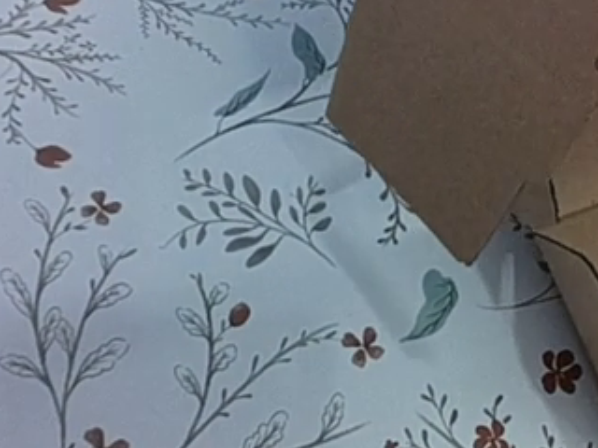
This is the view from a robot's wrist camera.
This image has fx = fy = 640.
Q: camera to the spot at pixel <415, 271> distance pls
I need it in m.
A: 0.207 m.
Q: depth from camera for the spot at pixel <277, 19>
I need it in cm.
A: 24.9 cm.
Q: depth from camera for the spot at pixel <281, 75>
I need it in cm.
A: 23.5 cm.
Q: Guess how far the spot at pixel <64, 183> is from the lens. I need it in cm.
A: 20.0 cm.
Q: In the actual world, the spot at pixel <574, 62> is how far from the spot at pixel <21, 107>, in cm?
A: 18.1 cm.
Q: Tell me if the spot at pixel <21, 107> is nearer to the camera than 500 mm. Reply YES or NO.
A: YES.
